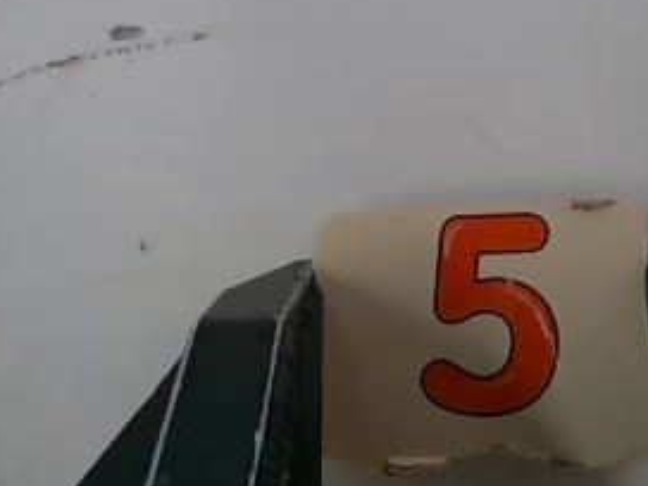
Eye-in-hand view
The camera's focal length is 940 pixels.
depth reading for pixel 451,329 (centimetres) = 10
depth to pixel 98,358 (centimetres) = 10
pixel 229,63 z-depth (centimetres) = 12
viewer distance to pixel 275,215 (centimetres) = 11
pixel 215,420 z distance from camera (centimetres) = 7
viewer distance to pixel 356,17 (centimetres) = 12
